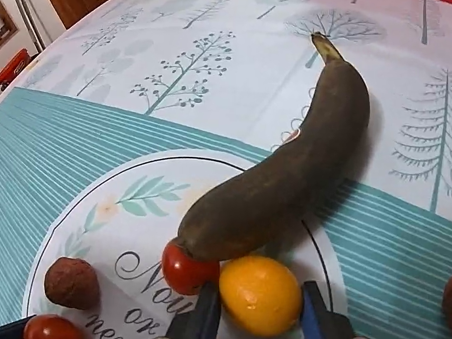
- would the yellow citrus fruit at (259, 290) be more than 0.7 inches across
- yes
